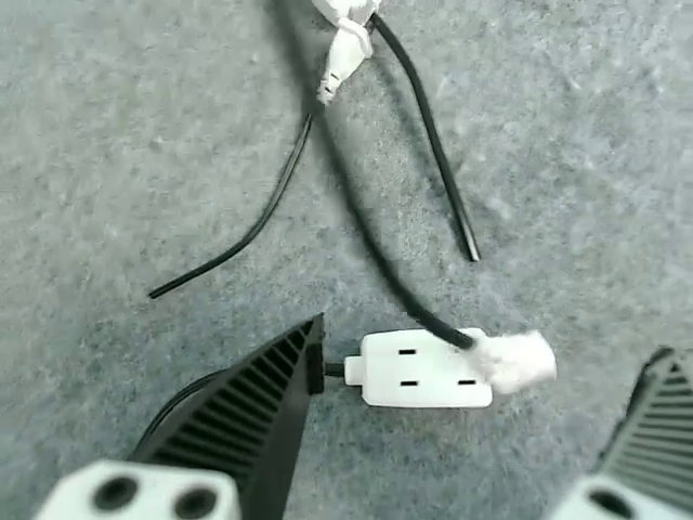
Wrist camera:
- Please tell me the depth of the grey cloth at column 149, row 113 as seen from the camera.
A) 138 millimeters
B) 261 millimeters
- B)
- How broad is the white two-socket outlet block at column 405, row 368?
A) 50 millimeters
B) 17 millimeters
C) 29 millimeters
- C)
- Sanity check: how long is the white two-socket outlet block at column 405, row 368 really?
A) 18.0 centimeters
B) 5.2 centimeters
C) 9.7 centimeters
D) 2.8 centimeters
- B)
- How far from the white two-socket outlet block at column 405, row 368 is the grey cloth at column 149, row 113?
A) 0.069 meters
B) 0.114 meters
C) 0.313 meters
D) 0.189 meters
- D)
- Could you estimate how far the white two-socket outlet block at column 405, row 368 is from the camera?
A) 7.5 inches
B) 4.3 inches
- A)
